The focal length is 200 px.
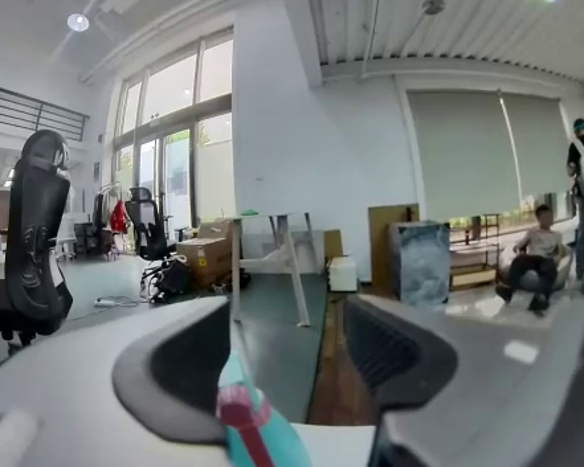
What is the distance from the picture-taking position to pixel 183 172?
10.244 ft

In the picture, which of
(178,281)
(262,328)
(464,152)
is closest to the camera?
(262,328)

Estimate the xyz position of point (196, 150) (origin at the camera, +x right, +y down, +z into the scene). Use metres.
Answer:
(-1.647, -1.399, 3.014)

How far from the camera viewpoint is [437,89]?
1944 mm

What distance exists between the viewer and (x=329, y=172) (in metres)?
2.350

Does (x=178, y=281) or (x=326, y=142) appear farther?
(x=326, y=142)

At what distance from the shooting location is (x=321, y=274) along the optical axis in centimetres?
228.1

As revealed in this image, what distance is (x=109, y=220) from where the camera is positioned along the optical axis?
297.4cm

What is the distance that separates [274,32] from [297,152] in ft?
6.869

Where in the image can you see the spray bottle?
(262, 454)

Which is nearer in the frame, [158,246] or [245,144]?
[158,246]

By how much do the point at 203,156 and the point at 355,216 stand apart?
8.534ft

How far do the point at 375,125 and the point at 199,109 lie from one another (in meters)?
2.901

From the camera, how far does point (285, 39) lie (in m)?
2.132

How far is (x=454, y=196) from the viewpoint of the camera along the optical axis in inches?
85.75

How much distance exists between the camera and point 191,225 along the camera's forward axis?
3.157 meters

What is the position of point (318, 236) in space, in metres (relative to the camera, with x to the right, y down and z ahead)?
(0.320, 0.035, 2.419)

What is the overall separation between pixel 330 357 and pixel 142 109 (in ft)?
17.312
